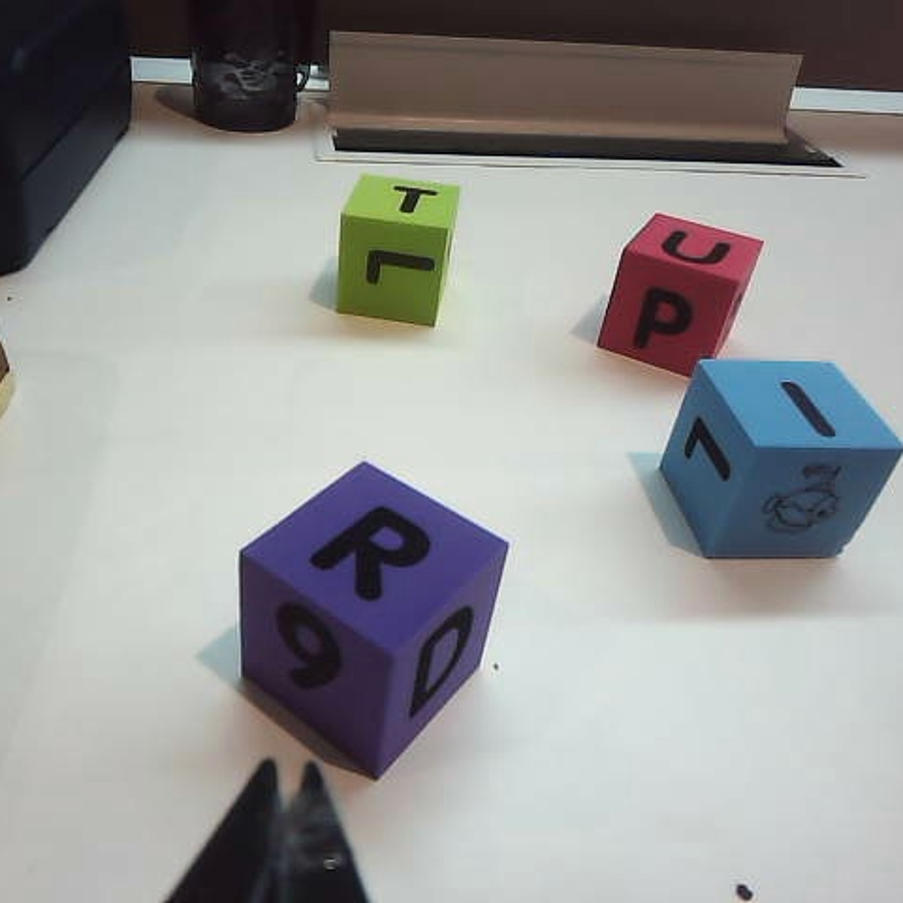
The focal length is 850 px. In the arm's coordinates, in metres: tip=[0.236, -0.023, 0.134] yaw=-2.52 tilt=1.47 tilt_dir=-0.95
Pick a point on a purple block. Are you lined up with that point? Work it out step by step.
Purple block: pixel (371, 612)
Spot straight below the gripper: below the image
Gap right in the image ≈ 0.010 m
Gap up in the image ≈ 0.088 m
Image right, in the arm's axes = (cos(yaw), sin(yaw)) = (cos(-2.52), sin(-2.52)) = (-0.813, -0.582)
Image up, in the arm's axes = (-sin(yaw), cos(yaw)) = (0.582, -0.813)
Move = gap right × image right + gap up × image up = 0.010 × (-0.813, -0.582) + 0.088 × (0.582, -0.813) = (0.043, -0.077) m
Target = tip + move = (0.236, -0.023) + (0.043, -0.077) = (0.279, -0.100) m
Length of the move = √(0.043² + (-0.077)²) = 0.088 m
Lined up (within 0.02 m)? 0.088 ≥ 0.02, so no
